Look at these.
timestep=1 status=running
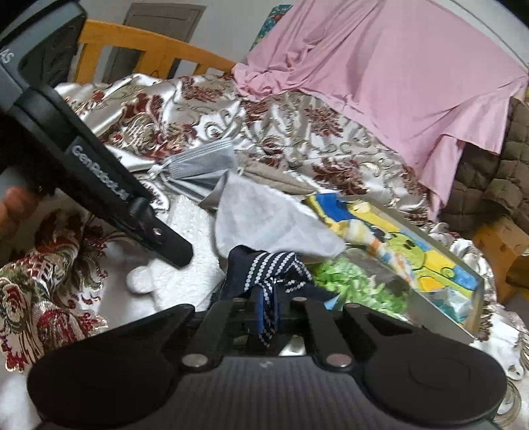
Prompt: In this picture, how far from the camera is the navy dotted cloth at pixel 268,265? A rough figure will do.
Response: 6 inches

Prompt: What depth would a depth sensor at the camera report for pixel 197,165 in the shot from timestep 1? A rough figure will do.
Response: 11 inches

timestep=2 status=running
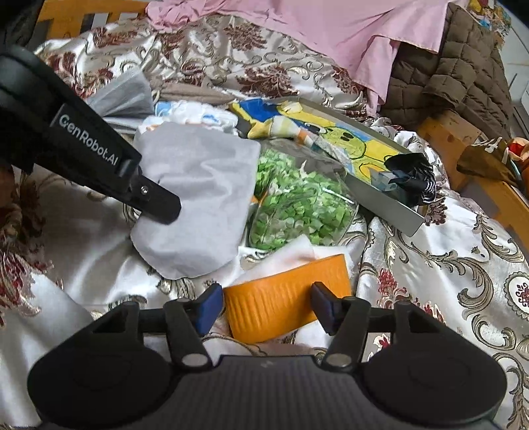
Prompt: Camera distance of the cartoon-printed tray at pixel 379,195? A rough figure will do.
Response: 11 inches

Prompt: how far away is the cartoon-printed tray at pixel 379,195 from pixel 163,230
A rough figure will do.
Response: 10 inches

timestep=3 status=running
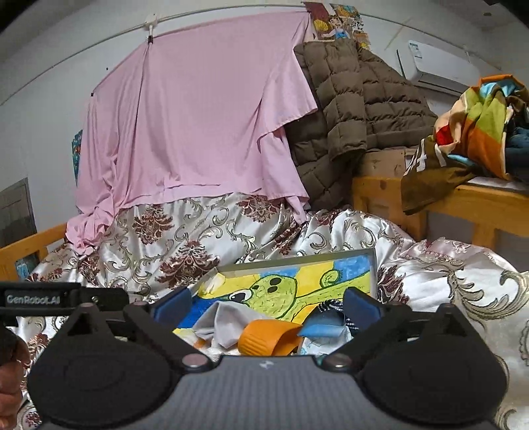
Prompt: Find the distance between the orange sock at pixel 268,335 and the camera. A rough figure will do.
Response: 9 inches

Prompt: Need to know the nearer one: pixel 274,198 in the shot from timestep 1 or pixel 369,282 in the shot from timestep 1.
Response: Pixel 274,198 in the shot from timestep 1

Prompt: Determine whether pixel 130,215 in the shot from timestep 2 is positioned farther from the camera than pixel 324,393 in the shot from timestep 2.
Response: Yes

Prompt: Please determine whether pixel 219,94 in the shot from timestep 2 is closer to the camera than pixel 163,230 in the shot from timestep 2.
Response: No

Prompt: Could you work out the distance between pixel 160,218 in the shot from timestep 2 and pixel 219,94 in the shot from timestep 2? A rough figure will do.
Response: 10 inches

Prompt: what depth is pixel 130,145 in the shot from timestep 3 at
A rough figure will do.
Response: 39 inches

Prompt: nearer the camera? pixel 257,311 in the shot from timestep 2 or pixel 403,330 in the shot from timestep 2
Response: Pixel 403,330 in the shot from timestep 2

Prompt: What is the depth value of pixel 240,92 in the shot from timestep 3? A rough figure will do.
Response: 40 inches

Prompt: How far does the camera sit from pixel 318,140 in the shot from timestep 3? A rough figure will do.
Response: 31 inches

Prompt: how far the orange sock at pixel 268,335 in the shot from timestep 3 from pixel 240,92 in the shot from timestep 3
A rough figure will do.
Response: 43 inches

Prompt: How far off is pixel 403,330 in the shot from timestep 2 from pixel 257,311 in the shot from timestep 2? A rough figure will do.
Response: 4 inches

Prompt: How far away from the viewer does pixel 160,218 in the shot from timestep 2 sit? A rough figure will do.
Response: 6 inches

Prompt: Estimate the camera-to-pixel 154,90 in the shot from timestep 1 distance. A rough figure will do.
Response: 13 inches

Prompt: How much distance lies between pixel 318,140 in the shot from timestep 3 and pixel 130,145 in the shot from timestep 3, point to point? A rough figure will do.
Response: 33 inches

